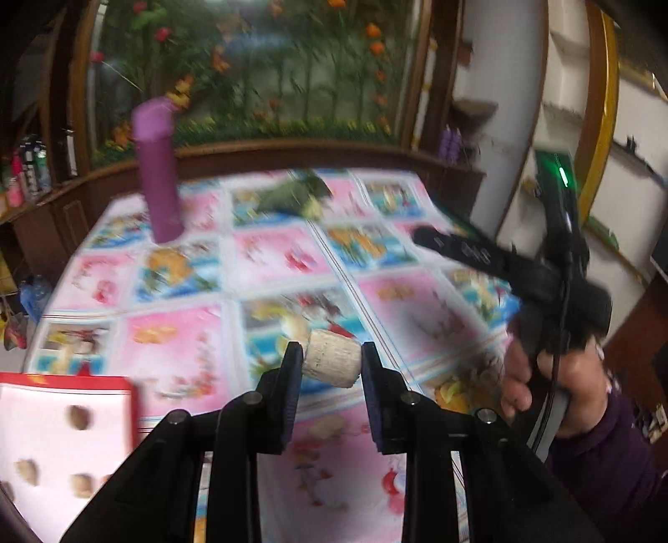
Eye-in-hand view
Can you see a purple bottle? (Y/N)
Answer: Y
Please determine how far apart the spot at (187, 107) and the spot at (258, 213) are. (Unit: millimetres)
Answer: 965
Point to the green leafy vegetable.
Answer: (292, 196)
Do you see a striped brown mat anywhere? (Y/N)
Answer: N
